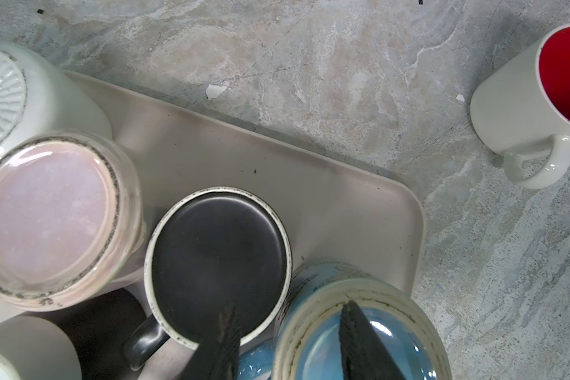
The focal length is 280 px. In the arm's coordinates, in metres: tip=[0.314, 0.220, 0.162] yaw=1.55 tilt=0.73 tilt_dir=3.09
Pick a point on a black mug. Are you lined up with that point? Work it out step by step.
Black mug: at (219, 257)
Going straight down, the gripper lands at: (283, 288)
Offset right in the image ≈ -0.036 m
Offset up in the image ≈ 0.014 m
Image right, in the arm's axes = (cos(yaw), sin(yaw)) = (cos(1.55), sin(1.55)) = (0.021, 1.000)
Image up, in the arm's axes = (-sin(yaw), cos(yaw)) = (-1.000, 0.021)
Move = offset right × image right + offset up × image up = -0.036 × (0.021, 1.000) + 0.014 × (-1.000, 0.021) = (-0.015, -0.036) m
Goal = tip + move = (0.314, 0.220) + (-0.015, -0.036) = (0.299, 0.184) m
Distance to move = √((-0.015)² + (-0.036)²) = 0.039 m
Lined up (within 0.02 m)? 0.039 ≥ 0.02, so no
